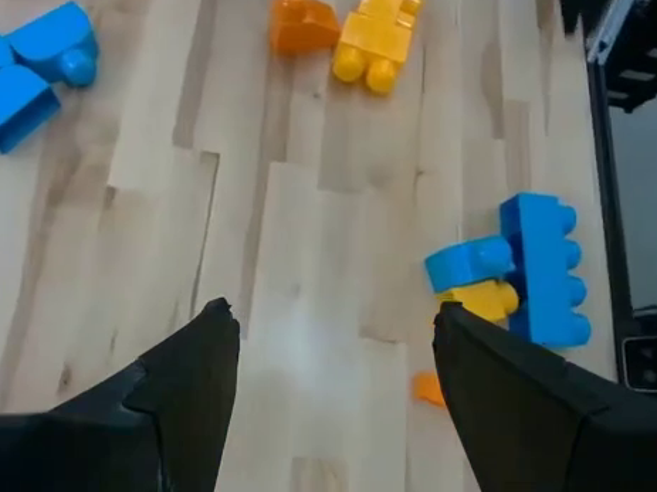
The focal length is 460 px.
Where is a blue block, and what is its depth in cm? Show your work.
Pixel: (54, 43)
Edge pixels: (41, 16), (76, 86)
Span in pixels = √((76 - 41)² + (86 - 16)²) = 78 px
Actual span ≈ 6.2 cm
Distance = focal length · actual span / span in pixels = 460 · 6.2 / 78 = 36.6 cm
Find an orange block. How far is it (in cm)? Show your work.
Pixel: (302, 17)
Edge pixels: (271, 20), (337, 20)
Span in pixels = 337 - 271 = 66 px
Actual span ≈ 6.2 cm
Distance = focal length · actual span / span in pixels = 460 · 6.2 / 66 = 43.2 cm
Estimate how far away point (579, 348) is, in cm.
39.1
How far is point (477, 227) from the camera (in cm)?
41.3
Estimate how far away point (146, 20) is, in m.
0.426
